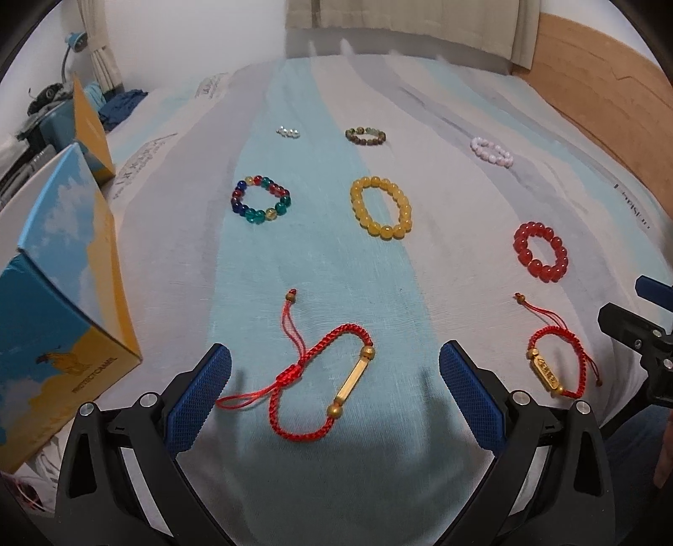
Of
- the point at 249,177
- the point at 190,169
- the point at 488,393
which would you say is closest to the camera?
the point at 488,393

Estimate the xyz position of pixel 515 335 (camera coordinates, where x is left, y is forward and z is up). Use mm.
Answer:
(-126, 146, -42)

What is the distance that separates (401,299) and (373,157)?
186mm

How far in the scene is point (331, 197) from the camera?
8.92 inches

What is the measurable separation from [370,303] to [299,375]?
0.210 ft

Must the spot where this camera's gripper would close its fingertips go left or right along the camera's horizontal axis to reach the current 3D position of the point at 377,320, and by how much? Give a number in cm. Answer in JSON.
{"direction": "right", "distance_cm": 2.6}

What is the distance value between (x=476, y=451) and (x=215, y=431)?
0.147m

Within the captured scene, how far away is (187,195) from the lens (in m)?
0.241

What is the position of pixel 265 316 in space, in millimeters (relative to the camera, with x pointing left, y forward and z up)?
(43, 158, -26)

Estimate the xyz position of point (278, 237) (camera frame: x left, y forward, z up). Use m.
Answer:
(0.044, 0.199, 0.031)

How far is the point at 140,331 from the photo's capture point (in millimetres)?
147

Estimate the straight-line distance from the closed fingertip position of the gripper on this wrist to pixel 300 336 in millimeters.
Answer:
29

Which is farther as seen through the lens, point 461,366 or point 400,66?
point 400,66

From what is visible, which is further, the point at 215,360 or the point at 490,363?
the point at 490,363

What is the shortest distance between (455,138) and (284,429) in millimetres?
424

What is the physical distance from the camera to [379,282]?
173 millimetres

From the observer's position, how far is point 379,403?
127mm

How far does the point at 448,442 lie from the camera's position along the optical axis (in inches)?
4.36

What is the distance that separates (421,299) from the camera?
16.5cm

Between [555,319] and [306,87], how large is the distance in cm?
70.9

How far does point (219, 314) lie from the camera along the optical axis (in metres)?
0.158

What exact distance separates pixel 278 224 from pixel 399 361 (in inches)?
5.56

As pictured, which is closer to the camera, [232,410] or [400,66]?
[232,410]

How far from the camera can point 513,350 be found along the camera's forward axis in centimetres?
14.0

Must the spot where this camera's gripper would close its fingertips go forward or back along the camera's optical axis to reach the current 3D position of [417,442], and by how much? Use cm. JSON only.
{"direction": "back", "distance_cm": 1.8}

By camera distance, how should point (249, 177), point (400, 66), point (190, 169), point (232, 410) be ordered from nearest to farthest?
point (232, 410) → point (249, 177) → point (190, 169) → point (400, 66)

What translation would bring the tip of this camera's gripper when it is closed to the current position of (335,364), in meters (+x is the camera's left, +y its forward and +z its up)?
(-0.001, 0.010, -0.015)
